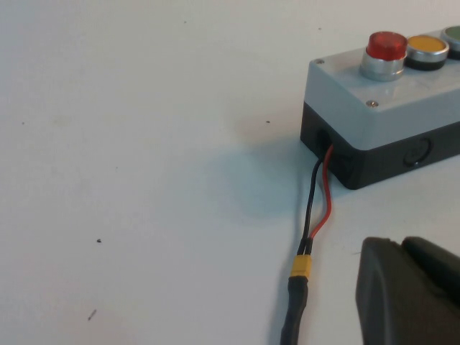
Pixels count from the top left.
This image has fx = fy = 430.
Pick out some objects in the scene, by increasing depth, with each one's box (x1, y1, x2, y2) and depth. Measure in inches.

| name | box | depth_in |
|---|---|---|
| black cable | [280, 276, 308, 345] | 9.6 |
| black cable | [297, 158, 323, 255] | 10.5 |

